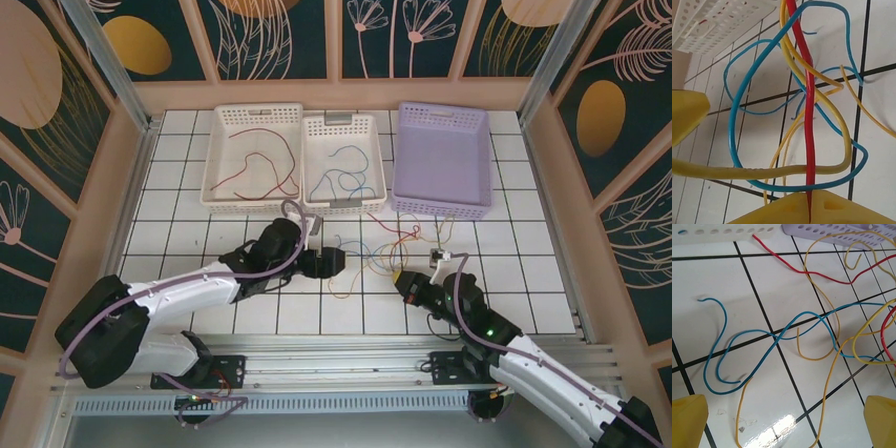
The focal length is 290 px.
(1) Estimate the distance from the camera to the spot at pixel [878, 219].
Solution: roughly 7.1 cm
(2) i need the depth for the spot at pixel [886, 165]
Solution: roughly 17.3 cm
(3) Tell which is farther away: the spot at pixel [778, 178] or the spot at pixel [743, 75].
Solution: the spot at pixel [743, 75]
